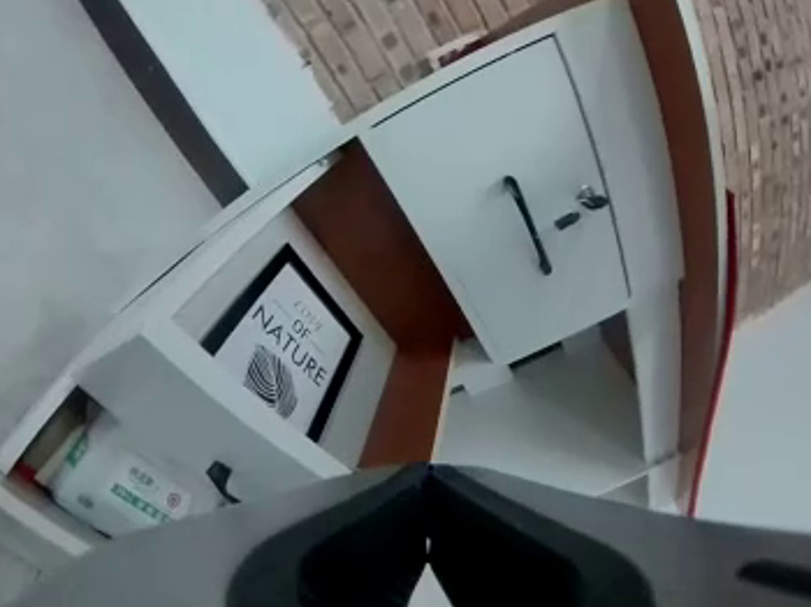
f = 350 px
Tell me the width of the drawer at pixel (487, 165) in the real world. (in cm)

18.1

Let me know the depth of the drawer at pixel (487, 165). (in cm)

29.6

